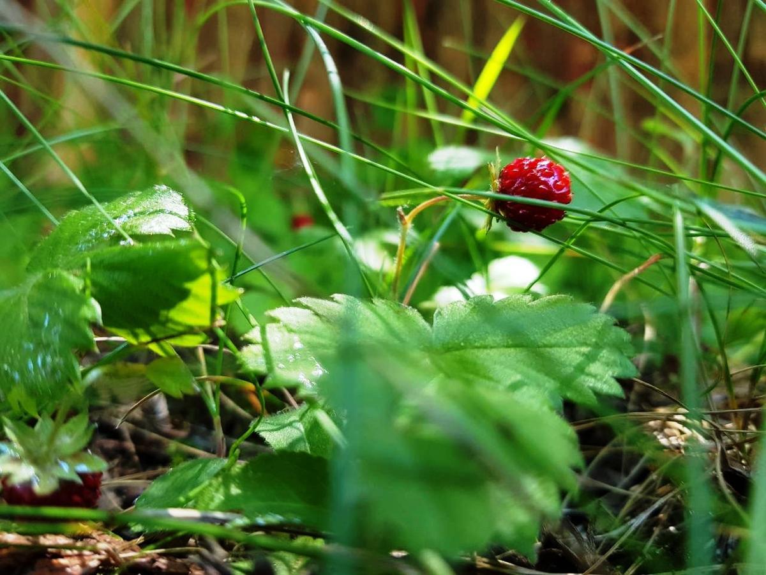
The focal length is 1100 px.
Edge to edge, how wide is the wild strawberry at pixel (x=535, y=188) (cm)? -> Approx. 1.2 cm.
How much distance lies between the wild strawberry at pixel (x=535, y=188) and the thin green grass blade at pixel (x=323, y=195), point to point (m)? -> Approx. 0.034 m.
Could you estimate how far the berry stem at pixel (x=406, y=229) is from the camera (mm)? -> Approx. 172 mm.
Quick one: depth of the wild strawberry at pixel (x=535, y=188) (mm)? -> Approx. 174 mm.
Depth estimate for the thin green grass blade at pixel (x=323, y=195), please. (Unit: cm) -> Approx. 16.4 cm.
